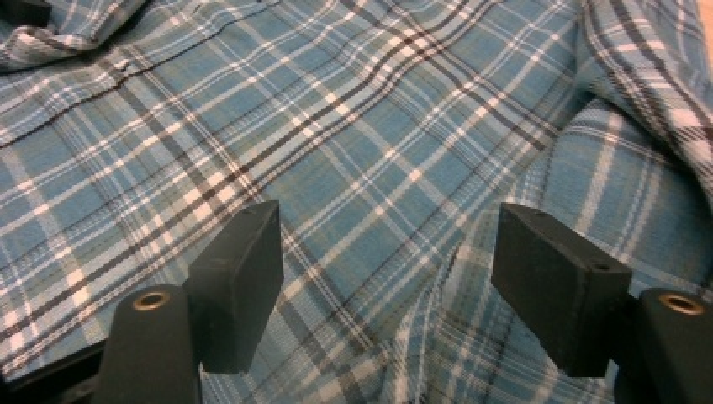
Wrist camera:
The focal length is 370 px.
depth at the spot at pixel [503, 350] - 107 mm
the spot at pixel [389, 233] depth estimate - 142 mm
camera-nearest of the spot at pixel [69, 148] and the spot at pixel [239, 17] - the spot at pixel [69, 148]
depth to the spot at pixel [658, 155] - 120 mm
